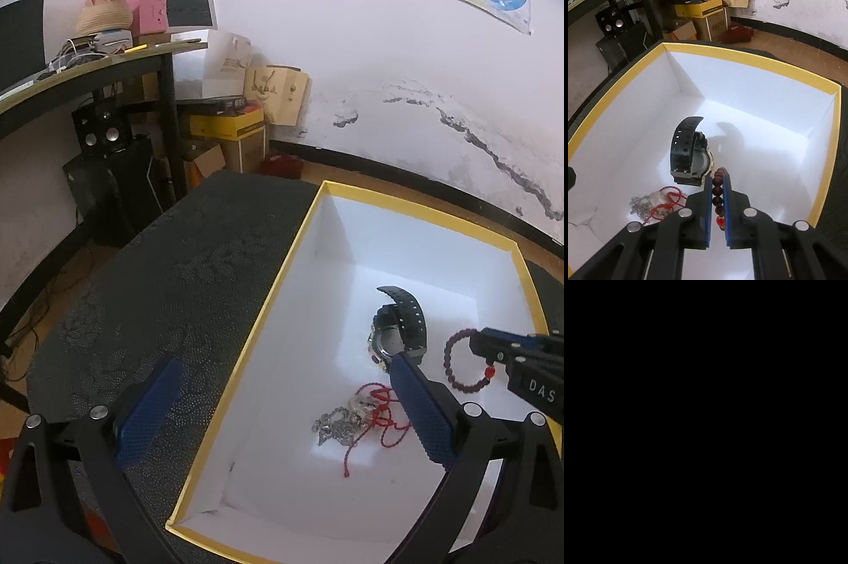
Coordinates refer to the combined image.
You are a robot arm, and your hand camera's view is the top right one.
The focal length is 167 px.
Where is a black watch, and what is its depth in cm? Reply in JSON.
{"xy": [687, 150], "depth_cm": 16.5}
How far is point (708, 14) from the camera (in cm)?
90.8
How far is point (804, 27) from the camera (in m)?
1.00
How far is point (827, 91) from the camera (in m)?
0.14
